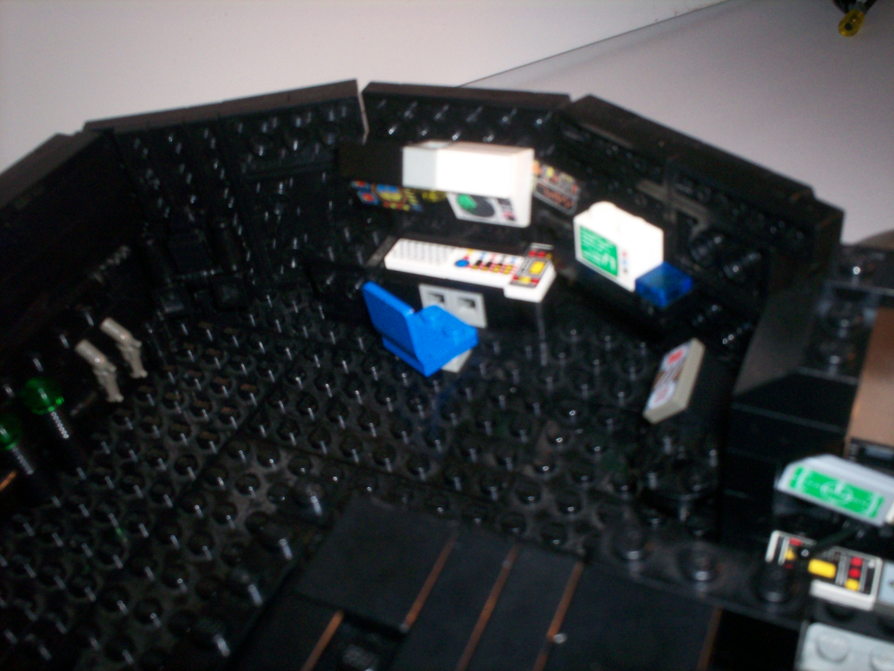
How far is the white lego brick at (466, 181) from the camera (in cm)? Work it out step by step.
Endpoints: (402, 174), (532, 188)
Physical size ~ 2.7 cm
Size in pixels = sqrt((532 - 402)**2 + (188 - 174)**2) = 131 px
Focal length ~ 930 px
Depth = focal length * physical size / size in pixels = 930 * 2.7 / 131 = 19.2 cm
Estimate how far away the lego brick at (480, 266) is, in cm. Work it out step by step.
Endpoints: (387, 252), (553, 280)
Physical size ~ 3.9 cm
Size in pixels = sqrt((553 - 387)**2 + (280 - 252)**2) = 168 px
Depth = focal length * physical size / size in pixels = 930 * 3.9 / 168 = 21.6 cm
